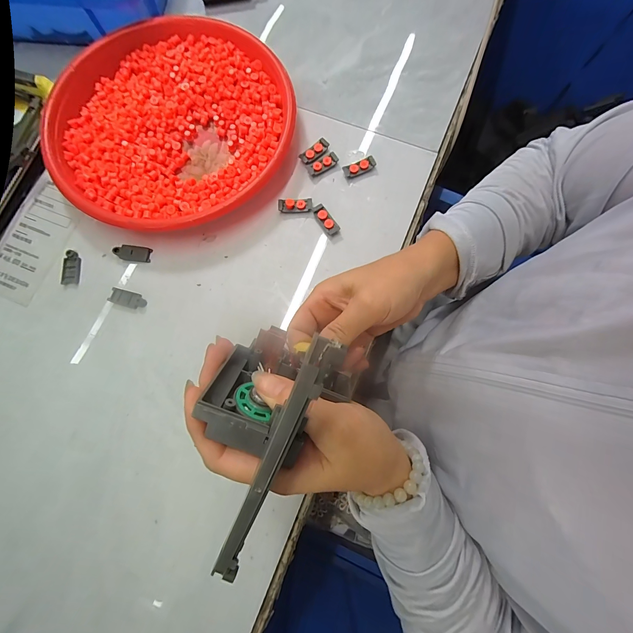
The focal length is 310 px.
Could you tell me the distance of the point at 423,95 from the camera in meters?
0.354

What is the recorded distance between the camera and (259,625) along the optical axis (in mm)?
249

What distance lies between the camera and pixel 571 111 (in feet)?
2.181

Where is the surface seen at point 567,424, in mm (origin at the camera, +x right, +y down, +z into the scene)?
(129, 56, 159)

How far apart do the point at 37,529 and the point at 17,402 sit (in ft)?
0.370

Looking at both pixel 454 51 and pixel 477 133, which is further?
pixel 477 133

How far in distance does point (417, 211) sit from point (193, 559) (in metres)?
0.380

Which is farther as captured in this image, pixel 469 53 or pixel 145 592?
pixel 469 53

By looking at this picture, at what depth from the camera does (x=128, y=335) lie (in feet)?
0.974

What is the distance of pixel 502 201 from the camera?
10.27 inches

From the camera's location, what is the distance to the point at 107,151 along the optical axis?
31.7 centimetres

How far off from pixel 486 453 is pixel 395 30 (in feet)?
1.540

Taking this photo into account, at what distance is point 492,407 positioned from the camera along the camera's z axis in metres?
0.190

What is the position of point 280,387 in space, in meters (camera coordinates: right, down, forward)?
(-0.019, 0.037, 0.161)

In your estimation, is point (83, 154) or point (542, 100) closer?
point (83, 154)

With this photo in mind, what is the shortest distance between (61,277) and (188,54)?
28.4 centimetres

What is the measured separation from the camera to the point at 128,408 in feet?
0.931

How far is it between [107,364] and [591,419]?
0.362 m

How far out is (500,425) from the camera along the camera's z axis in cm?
18.5

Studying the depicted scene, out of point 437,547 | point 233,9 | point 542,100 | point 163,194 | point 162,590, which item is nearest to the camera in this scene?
point 437,547

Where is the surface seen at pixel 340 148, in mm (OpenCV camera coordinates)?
(26, -183, 336)

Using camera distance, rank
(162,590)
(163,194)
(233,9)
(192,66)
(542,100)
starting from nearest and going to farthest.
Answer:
(162,590), (163,194), (192,66), (233,9), (542,100)

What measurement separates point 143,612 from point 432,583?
225mm
